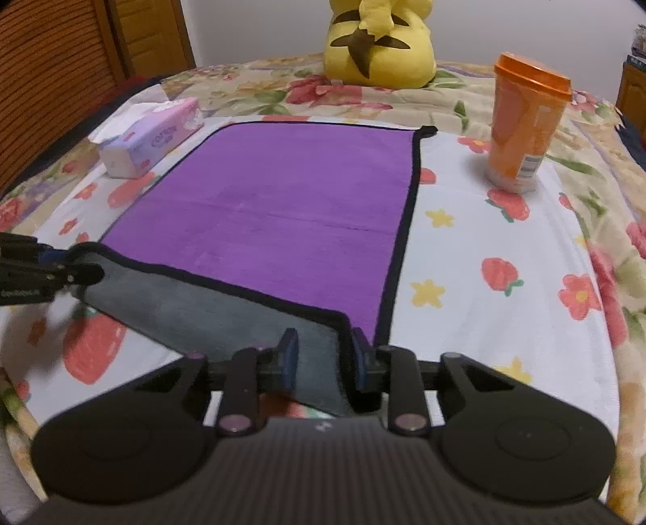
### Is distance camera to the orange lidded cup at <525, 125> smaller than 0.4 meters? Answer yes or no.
Yes.

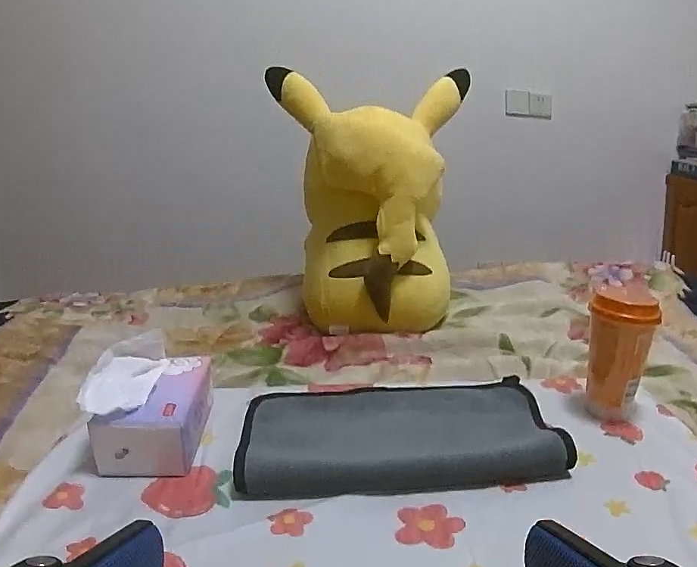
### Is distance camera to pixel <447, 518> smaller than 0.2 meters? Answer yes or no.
No.

